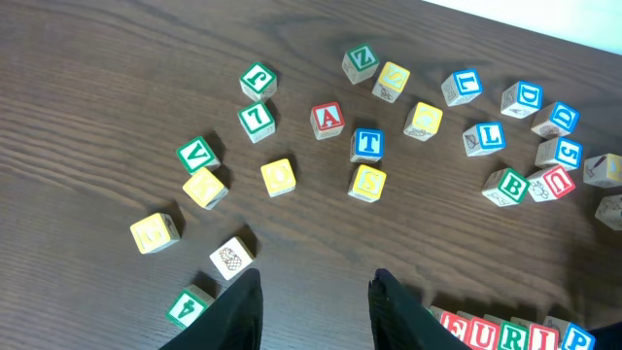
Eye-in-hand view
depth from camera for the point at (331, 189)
356 mm
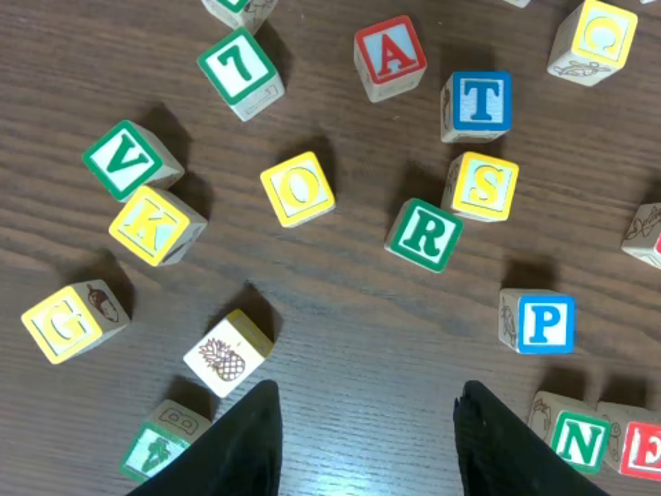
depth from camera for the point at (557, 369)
253 mm
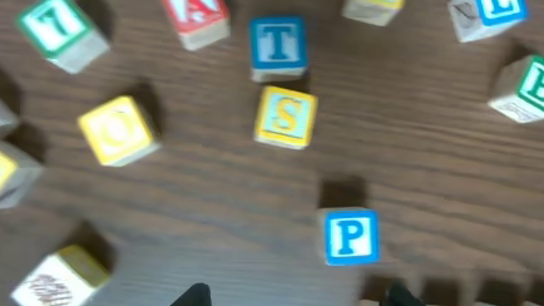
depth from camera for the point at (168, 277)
254 mm
